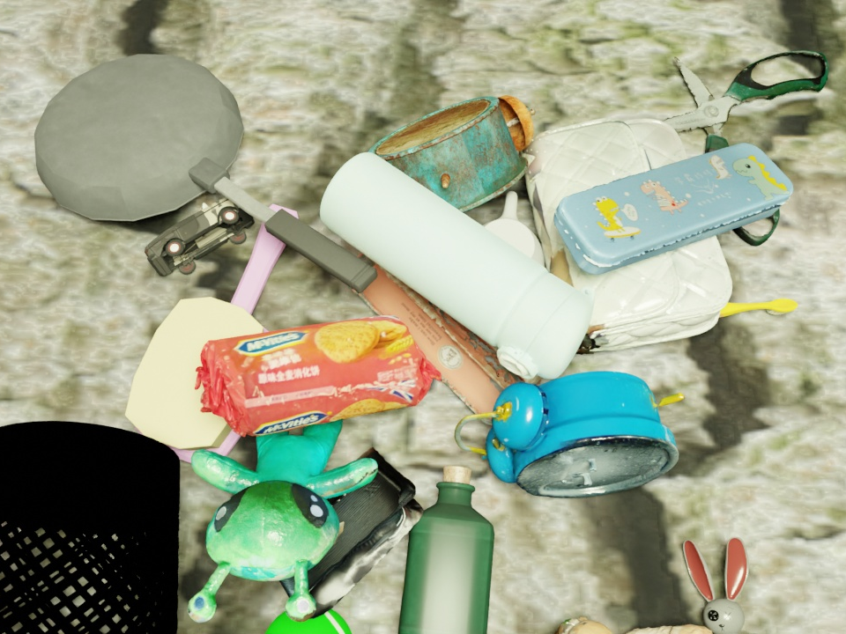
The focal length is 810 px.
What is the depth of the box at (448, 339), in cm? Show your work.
Edges: (374, 265), (502, 390)
True span ≈ 14.4 cm
Span in the image = sqrt((502 - 374)^2 + (390 - 265)^2) = 179 px
Distance = focal length * true span / span in the image = 810 * 14.4 / 179 = 65.2 cm
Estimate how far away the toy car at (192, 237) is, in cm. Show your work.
Edges: (152, 267), (245, 211)
True span ≈ 9.1 cm
Span in the image = sqrt((245 - 152)^2 + (267 - 211)^2) = 109 px
Distance = focal length * true span / span in the image = 810 * 9.1 / 109 = 67.6 cm
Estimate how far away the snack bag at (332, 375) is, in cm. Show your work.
Edges: (201, 409), (439, 371)
True span ≈ 17.8 cm
Span in the image = sqrt((439 - 201)^2 + (409 - 371)^2) = 241 px
Distance = focal length * true span / span in the image = 810 * 17.8 / 241 = 59.8 cm
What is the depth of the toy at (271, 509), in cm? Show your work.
Edges: (307, 426), (307, 618)
True span ≈ 13.5 cm
Span in the image = 618 - 426 = 192 px
Distance = focal length * true span / span in the image = 810 * 13.5 / 192 = 57.0 cm
